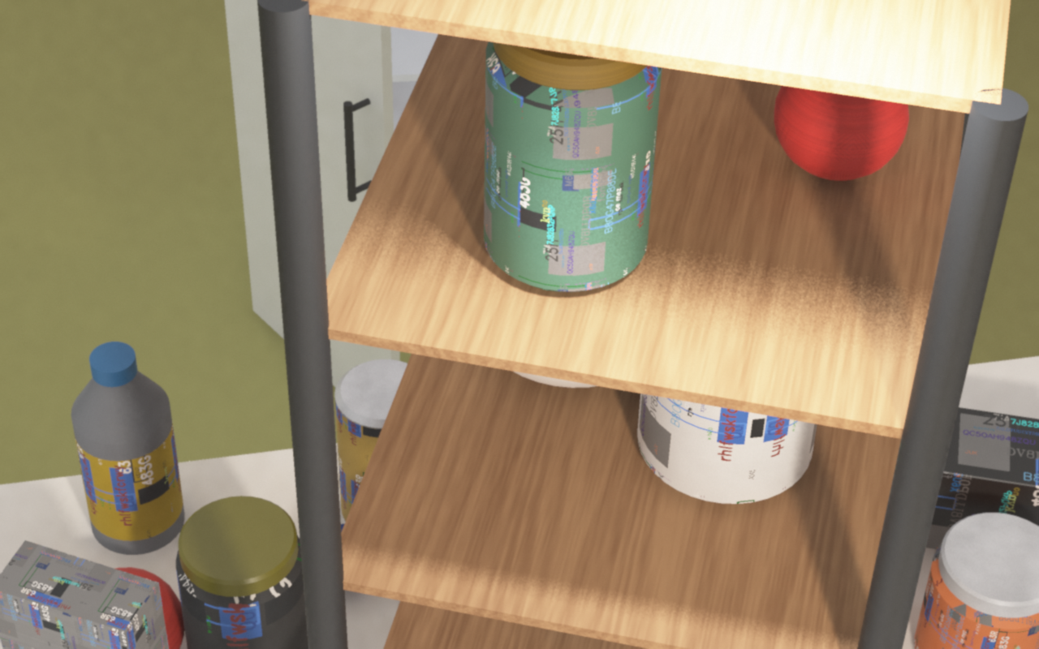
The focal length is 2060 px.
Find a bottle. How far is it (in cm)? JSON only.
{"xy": [127, 454], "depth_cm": 136.8}
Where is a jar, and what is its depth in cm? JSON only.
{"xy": [241, 577], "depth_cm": 125.5}
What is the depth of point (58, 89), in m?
3.358
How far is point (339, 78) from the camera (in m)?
2.455
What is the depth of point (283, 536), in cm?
127.9
